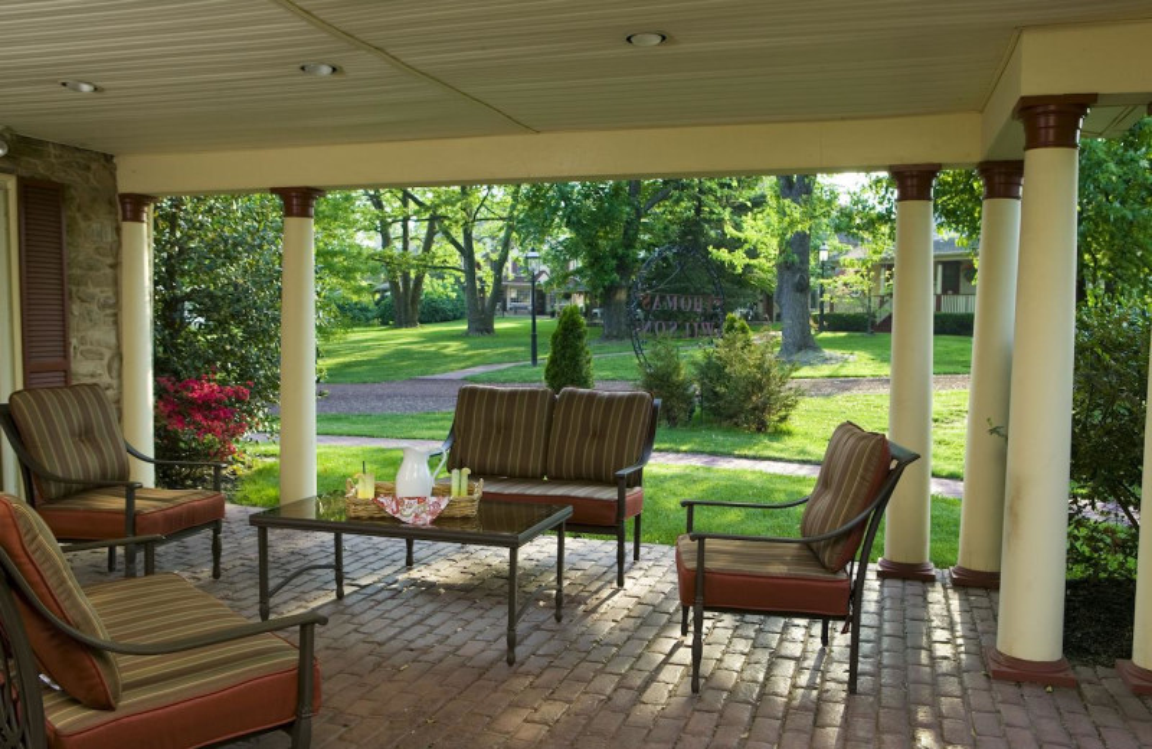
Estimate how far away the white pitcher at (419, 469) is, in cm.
489.5
